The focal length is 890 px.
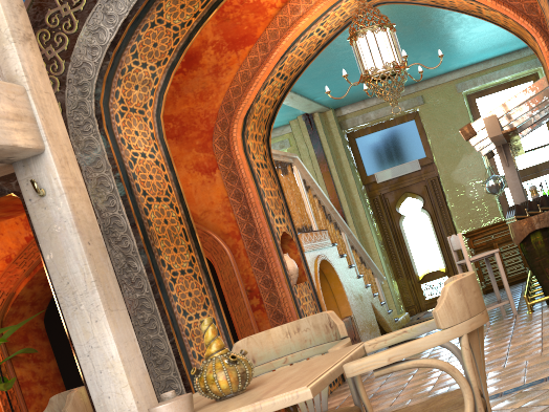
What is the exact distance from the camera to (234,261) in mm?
10857

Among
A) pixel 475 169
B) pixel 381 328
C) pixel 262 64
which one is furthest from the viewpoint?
pixel 475 169

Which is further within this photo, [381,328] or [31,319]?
[381,328]

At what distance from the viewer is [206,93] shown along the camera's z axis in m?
11.0

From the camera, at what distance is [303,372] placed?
379 centimetres

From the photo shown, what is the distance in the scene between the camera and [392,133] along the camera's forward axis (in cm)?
1835

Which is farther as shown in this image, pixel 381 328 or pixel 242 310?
pixel 381 328

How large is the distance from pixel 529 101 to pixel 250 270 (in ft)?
15.0

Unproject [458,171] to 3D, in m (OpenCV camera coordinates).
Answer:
(3.53, -0.71, 17.81)

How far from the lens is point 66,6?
7.84 meters

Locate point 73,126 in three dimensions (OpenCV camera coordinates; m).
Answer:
(-1.44, -0.60, 7.74)

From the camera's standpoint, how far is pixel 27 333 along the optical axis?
39.4 ft

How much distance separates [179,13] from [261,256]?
3.39 meters

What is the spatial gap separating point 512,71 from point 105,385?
1365 centimetres

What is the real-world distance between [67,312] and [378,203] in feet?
43.6

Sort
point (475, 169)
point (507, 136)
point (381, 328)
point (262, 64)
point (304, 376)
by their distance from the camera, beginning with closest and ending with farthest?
point (304, 376)
point (262, 64)
point (507, 136)
point (381, 328)
point (475, 169)

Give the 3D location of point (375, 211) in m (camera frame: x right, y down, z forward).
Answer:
(1.98, 0.10, 18.39)

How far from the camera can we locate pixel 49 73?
25.9 feet

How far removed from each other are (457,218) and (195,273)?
10.3 m

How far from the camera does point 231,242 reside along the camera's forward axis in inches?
428

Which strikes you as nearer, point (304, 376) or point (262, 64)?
point (304, 376)

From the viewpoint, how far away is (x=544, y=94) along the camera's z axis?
12.3m

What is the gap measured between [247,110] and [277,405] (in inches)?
308
